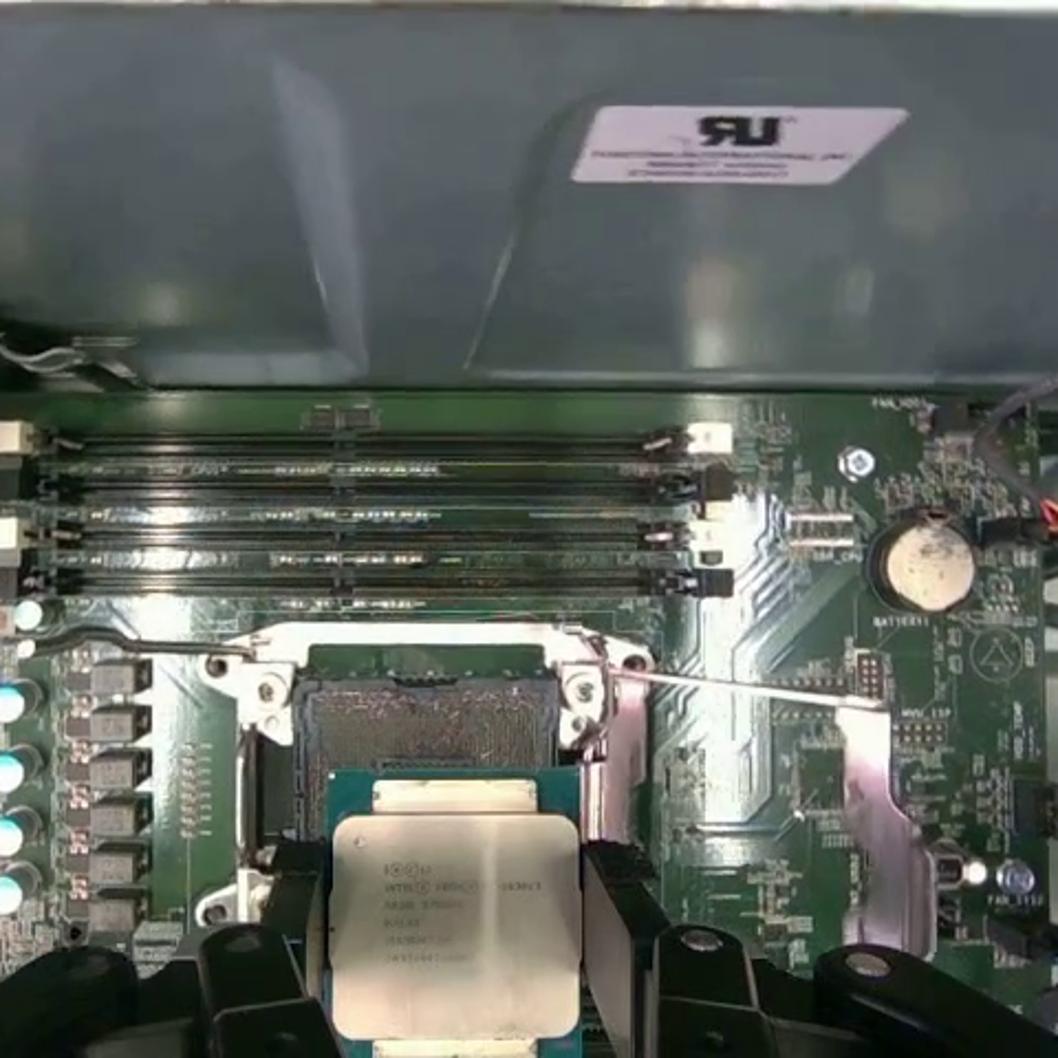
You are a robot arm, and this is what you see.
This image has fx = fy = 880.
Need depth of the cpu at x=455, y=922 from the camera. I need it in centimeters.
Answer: Approx. 15.0 centimeters.
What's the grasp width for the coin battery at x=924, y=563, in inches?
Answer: Approx. 0.9 inches.
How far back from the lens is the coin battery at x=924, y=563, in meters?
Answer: Approx. 0.194 meters.
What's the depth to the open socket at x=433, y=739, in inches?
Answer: Approx. 7.6 inches.
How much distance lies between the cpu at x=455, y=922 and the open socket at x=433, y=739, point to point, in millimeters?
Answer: Approx. 48 millimeters.
